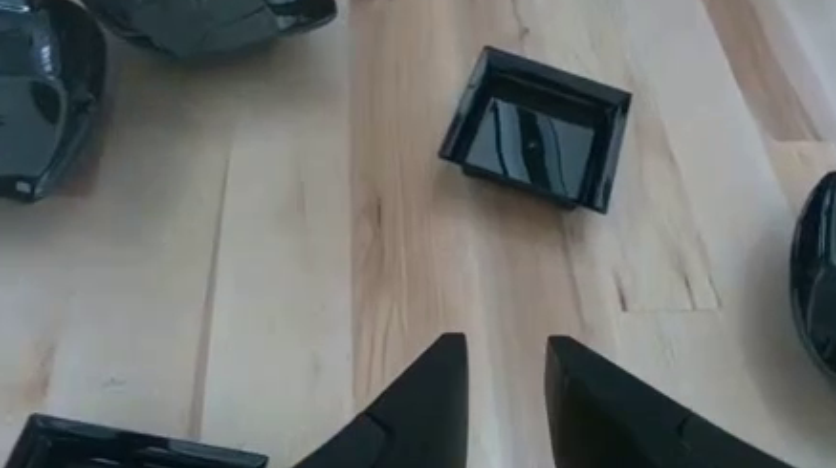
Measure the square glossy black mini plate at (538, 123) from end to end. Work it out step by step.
Physical span ≈ 6.3 cm
Endpoints: (459, 104), (617, 156)
Span in pixels = √((617 - 459)² + (156 - 104)²) = 166 px
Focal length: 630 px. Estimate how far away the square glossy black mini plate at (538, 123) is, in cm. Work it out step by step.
Distance = focal length · physical span / span in pixels = 630 · 6.3 / 166 = 23.9 cm
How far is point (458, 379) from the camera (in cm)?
8.7
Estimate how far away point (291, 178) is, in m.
0.226
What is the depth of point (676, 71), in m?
0.282
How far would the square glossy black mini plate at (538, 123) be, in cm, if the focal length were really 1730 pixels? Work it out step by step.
Distance = focal length · physical span / span in pixels = 1730 · 6.3 / 166 = 65.7 cm
